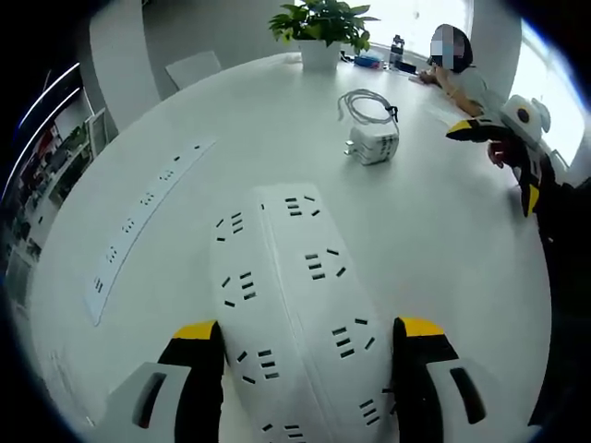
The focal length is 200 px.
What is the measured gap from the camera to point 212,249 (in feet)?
0.40

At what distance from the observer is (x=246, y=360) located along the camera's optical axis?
0.08 m

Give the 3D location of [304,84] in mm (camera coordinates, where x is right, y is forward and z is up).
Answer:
(1, 391, 373)

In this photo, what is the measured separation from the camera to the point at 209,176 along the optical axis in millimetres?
198

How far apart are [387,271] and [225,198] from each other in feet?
0.52

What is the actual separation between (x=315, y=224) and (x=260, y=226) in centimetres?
3.4

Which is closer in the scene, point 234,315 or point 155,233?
point 234,315

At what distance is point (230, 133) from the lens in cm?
25.1

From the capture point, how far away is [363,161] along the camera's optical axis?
19.7 cm

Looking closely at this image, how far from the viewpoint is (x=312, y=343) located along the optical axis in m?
0.08

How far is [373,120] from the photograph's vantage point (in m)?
0.27

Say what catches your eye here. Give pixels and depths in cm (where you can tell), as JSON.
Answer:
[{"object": "white worktop", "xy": [443, 249], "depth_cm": 14.4}, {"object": "plant", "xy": [321, 28]}, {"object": "strip", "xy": [295, 314], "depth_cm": 8.9}]

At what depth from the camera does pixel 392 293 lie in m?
0.13

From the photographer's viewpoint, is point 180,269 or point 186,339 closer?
point 186,339

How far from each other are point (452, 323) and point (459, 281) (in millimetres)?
39

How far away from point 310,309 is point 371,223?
9.8 centimetres

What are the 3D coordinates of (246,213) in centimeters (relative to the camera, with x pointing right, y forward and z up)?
(-3.9, 12.7, 1.2)

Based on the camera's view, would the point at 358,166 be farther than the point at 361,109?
No
